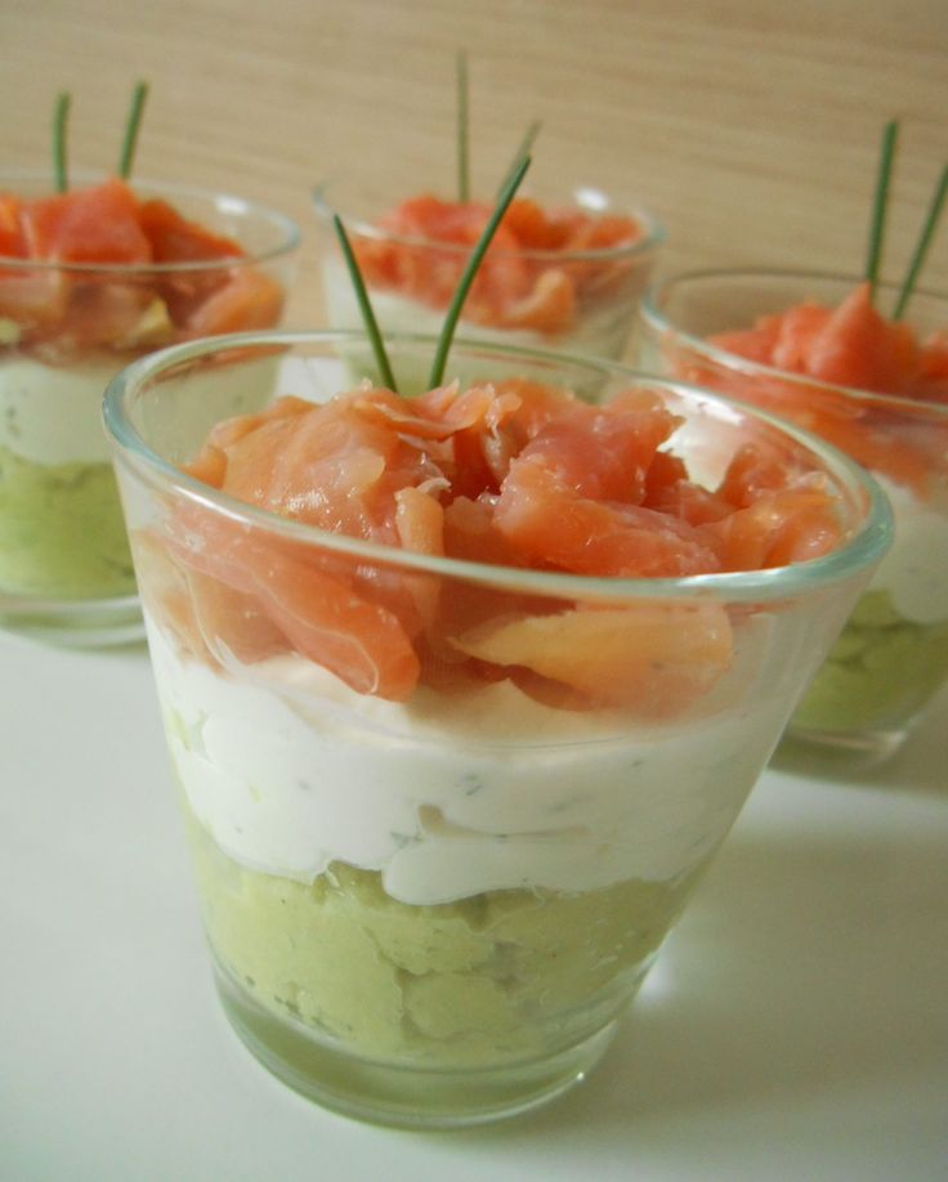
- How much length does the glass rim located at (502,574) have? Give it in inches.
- I'd guess 3.1 inches.
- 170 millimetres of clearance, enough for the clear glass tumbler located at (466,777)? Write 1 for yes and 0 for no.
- 1
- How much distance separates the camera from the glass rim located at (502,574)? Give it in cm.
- Looks like 16.6 centimetres.
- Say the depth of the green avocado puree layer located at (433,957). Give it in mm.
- I'd say 187 millimetres.
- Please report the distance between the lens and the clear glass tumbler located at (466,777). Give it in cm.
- About 17.5 centimetres.
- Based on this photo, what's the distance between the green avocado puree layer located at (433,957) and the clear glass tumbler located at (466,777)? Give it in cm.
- Close to 2.4 centimetres.
